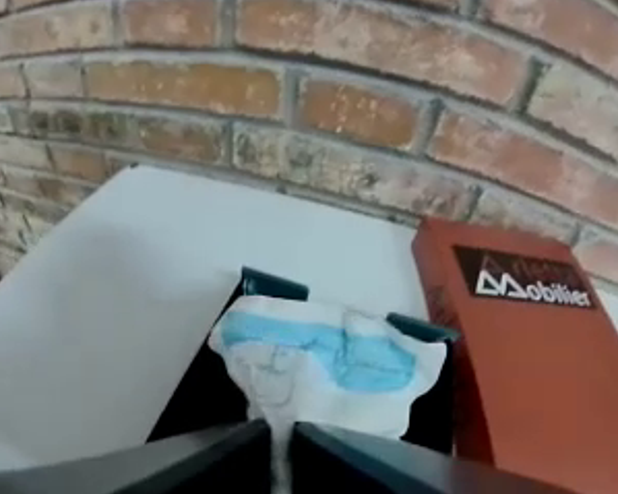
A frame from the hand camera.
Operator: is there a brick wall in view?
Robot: yes, there is
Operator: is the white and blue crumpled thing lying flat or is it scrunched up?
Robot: scrunched up
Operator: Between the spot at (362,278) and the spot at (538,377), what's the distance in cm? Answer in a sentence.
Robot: Measured in 3D, the distance from the spot at (362,278) to the spot at (538,377) is 14.8 cm.
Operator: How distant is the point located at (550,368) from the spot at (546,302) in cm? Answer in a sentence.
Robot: The point located at (550,368) lies at a distance from the spot at (546,302) of about 6.2 cm.
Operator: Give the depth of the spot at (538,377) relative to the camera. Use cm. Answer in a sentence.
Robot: The depth of the spot at (538,377) is 16.4 cm.
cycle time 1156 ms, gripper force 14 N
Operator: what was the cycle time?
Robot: 1156 ms
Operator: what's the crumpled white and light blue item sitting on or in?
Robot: It's in or on the black container with the dark green edges.
